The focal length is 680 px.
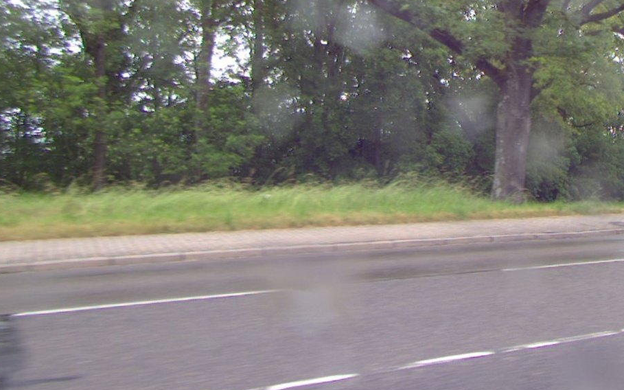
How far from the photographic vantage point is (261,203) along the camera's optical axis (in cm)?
1639

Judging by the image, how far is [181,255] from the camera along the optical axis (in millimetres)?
10570

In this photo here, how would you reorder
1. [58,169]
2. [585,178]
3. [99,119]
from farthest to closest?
1. [585,178]
2. [58,169]
3. [99,119]

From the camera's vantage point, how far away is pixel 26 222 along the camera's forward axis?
1232cm

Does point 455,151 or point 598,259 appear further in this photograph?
point 455,151

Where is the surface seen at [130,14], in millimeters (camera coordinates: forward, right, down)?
(36134, -9199, -9020)

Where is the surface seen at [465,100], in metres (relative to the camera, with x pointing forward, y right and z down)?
(39.73, 9.31, -5.45)

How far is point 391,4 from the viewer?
1912 centimetres

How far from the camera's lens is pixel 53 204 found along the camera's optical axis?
1517 cm

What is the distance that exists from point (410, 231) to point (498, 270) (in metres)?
4.17

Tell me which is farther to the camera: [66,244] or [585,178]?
[585,178]

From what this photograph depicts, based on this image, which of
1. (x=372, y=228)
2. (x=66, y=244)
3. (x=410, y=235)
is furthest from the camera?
(x=372, y=228)

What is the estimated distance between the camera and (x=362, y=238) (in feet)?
39.1

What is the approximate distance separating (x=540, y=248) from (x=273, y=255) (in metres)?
4.31

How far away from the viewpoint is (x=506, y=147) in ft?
64.8

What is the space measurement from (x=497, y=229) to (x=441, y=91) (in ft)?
99.4

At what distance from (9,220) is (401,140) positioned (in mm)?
23688

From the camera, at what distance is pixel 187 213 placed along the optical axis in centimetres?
1363

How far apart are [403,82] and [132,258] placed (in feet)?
76.1

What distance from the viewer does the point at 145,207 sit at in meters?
15.6

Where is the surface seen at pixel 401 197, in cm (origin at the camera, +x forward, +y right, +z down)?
(1812, 243, 7)

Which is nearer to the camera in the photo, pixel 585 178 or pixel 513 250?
pixel 513 250

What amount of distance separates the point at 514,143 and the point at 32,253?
550 inches
